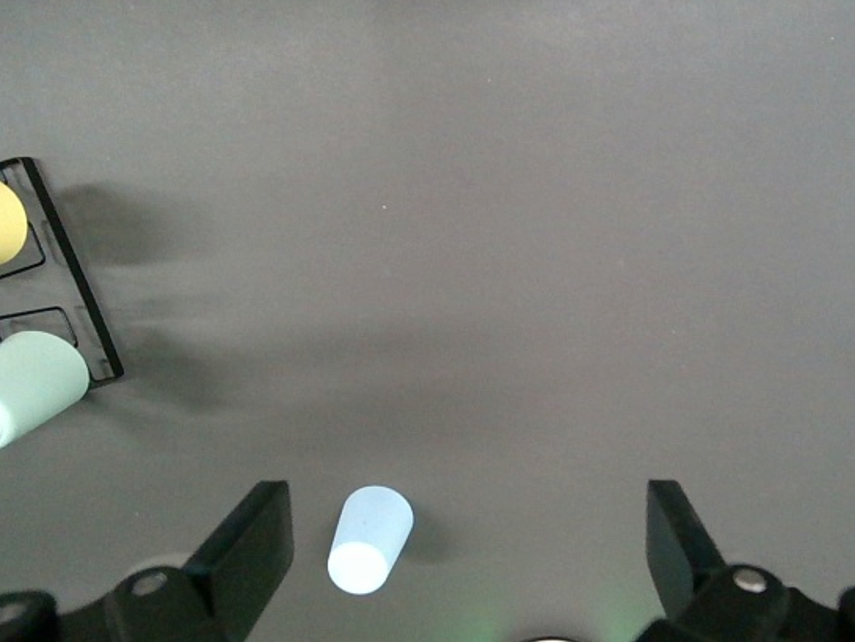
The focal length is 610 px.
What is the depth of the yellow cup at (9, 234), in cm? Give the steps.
Physical size ≈ 6.2 cm
Endpoints: (9, 187), (9, 261)
Size in the image = 261 − 187 = 74 px
Depth = focal length × physical size / size in the image = 610 × 6.2 / 74 = 51.1 cm
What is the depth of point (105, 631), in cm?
9.9
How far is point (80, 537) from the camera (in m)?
0.664
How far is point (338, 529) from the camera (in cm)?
59.5
